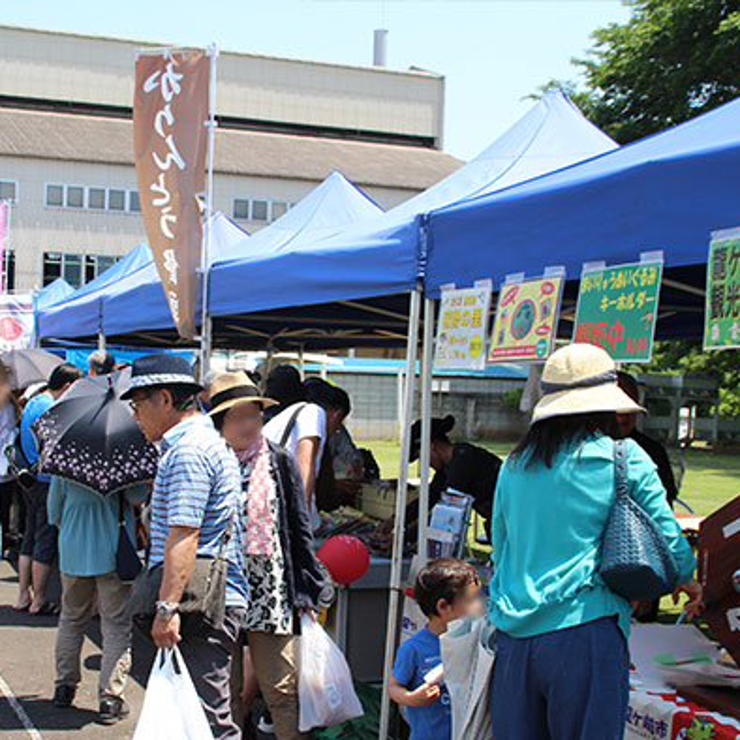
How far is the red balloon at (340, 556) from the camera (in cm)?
483.6
